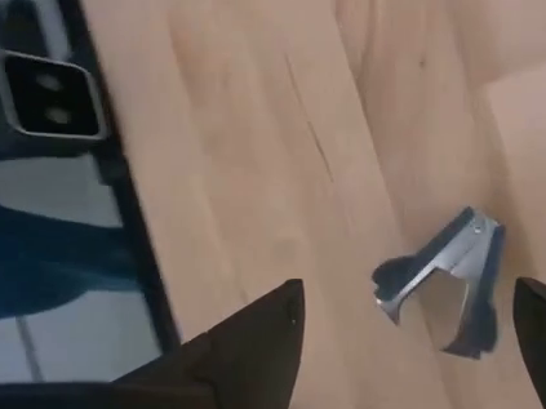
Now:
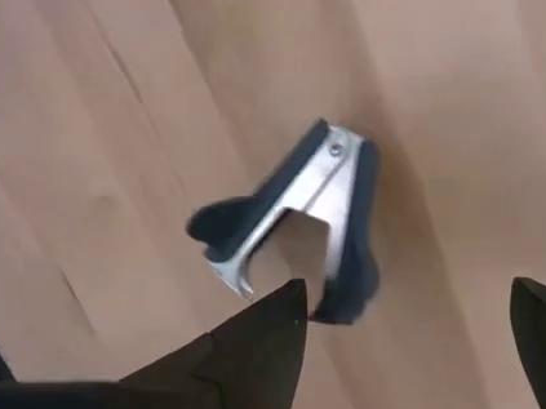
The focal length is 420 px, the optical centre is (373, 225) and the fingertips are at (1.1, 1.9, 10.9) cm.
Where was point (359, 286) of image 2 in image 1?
[486, 331]
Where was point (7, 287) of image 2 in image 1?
[201, 300]
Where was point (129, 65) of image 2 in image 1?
[326, 151]
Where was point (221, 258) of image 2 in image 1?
[386, 298]
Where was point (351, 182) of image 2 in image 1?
[485, 254]
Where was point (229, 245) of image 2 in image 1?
[393, 289]
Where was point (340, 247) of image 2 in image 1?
[474, 300]
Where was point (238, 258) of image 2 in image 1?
[398, 299]
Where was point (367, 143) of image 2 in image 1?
[500, 227]
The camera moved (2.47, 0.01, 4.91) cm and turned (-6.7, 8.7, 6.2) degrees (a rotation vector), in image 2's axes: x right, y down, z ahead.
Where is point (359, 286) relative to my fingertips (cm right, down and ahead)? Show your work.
Match in image 1: (486, 331)
Lens distortion: small
Corrected for the turn = (486, 331) rotated by (6.7, -8.7, -6.2) degrees = (426, 269)
Disparity in x = 426 - 359 = 67 px
Pixels from centre = 426 - 373 = 53 px
Depth = (focal length × move right - pixels from centre × move ahead) / disparity = (420 × 2.47 - 53 × 4.91) / 67 = (1037.4 - 260.23) / 67 = 777.17 / 67 = 11.6 cm
Right of the camera = (x - centre x) × depth / focal length = (359 - 373) × 11.6 / 420 = -0.4 cm
Down from the camera = (y - centre y) × depth / focal length = (286 - 225) × 11.6 / 420 = 1.7 cm
From the fingertips = (right, down, depth) - fingertips = (-0.4, 1.7, 11.6) - (1.1, 1.9, 10.9) = (-1.5, -0.2, 0.7) cm
Would the fingertips close on that exact spot? maybe
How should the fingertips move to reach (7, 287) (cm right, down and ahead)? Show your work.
Match in image 1: (201, 300)
Lens distortion: small
Corrected for the turn = (201, 300) rotated by (6.7, -8.7, -6.2) degrees = (132, 277)
Disparity in x = 132 - 7 = 125 px
Pixels from centre = 132 - 373 = -241 px
Depth = (focal length × move right - pixels from centre × move ahead) / disparity = (420 × 2.47 - (-241) × 4.91) / 125 = (1037.4 - (-1183.31)) / 125 = 2220.71 / 125 = 17.8 cm
Right of the camera ≈ -15.7 cm
Down from the camera ≈ 2.6 cm
From the fingertips = (right, down, depth) - fingertips = (-15.7, 2.6, 17.8) - (1.1, 1.9, 10.9) = (-16.8, 0.7, 6.9) cm
Would the fingertips close on that exact spot? no
